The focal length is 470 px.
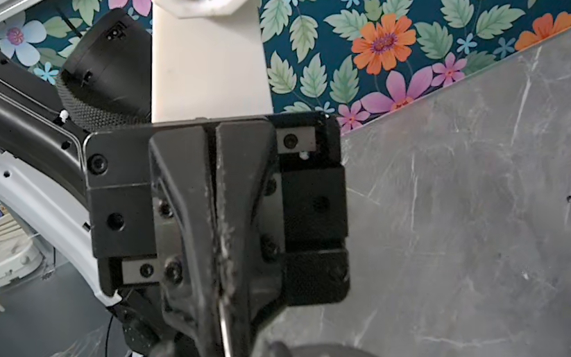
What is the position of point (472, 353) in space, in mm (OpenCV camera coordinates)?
(159, 139, 473)

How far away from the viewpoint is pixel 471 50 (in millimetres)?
802

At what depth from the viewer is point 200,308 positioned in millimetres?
117

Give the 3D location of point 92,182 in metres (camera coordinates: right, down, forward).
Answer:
(-0.074, 0.001, 0.173)

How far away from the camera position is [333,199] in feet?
0.632

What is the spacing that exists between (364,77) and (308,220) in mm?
629

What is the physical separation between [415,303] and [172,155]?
0.424 metres

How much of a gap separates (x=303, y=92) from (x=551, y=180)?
14.02 inches

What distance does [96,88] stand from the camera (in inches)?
9.48

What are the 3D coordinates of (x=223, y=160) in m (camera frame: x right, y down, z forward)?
(-0.020, -0.006, 0.153)

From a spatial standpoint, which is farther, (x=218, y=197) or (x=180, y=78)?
(x=180, y=78)

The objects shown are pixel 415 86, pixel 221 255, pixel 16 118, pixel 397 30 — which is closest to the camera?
pixel 221 255

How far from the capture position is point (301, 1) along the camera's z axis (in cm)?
69.2

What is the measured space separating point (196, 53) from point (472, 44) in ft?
2.384

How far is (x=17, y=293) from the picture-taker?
2.439 ft

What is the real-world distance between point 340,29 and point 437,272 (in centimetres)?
37.0

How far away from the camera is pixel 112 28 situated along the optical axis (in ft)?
0.805

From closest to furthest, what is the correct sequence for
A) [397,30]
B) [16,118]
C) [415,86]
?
[16,118], [397,30], [415,86]

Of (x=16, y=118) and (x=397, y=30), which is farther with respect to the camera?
(x=397, y=30)

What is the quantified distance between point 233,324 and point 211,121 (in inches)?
2.80

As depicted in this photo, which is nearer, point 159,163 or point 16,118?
point 159,163

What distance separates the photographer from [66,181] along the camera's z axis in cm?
31.4

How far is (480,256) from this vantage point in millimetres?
535
